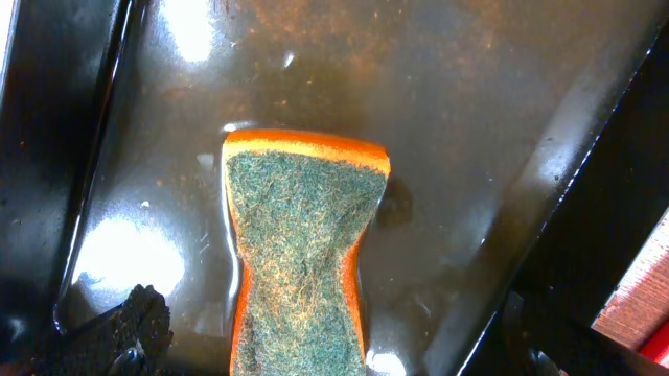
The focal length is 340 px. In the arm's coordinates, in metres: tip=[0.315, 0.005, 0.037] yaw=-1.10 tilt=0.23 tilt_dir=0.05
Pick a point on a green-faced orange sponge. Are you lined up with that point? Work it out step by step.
Green-faced orange sponge: at (298, 251)
Where the gripper would land: (327, 261)
Offset right in the picture ≈ -0.010 m
Offset up in the picture ≈ 0.005 m
Picture right, in the arm's axes = (cos(yaw), sin(yaw)) = (cos(-1.10), sin(-1.10)) = (0.454, -0.891)
Picture up, in the arm's axes = (-sin(yaw), cos(yaw)) = (0.891, 0.454)
Move = offset right * picture right + offset up * picture up = -0.010 * (0.454, -0.891) + 0.005 * (0.891, 0.454) = (0.000, 0.011) m
Target = tip + move = (0.315, 0.005) + (0.000, 0.011) = (0.315, 0.016) m
Distance to move = sqrt(0.000^2 + 0.011^2) = 0.011 m
Lined up (within 0.02 m)? 0.011 < 0.02, so yes
